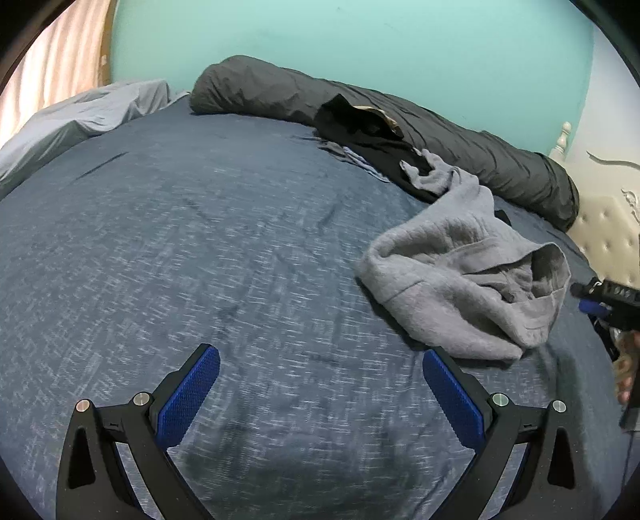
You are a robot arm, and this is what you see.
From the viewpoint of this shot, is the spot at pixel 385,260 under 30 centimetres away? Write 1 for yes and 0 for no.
1
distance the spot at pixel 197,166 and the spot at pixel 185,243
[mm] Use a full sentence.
The real-world distance between the spot at pixel 197,166 and the spot at pixel 185,243 is approximately 241 millimetres.
